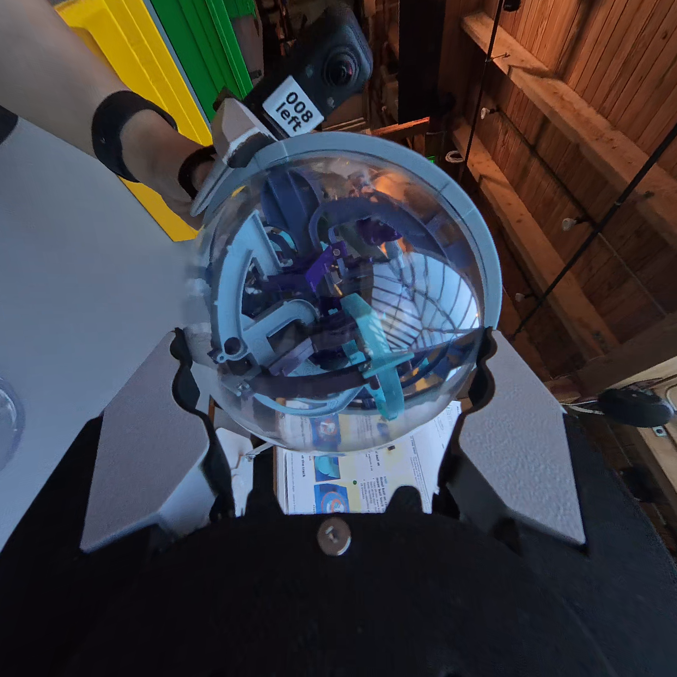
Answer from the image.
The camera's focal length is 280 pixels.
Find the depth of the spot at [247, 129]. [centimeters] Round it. 11 centimeters
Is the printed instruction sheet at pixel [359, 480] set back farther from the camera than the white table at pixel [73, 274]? yes
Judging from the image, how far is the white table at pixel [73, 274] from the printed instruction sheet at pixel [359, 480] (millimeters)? 497 millimeters
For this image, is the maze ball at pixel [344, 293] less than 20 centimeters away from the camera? yes
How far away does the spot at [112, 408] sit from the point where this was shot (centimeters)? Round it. 8 centimeters
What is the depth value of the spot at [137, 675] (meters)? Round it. 0.04 meters
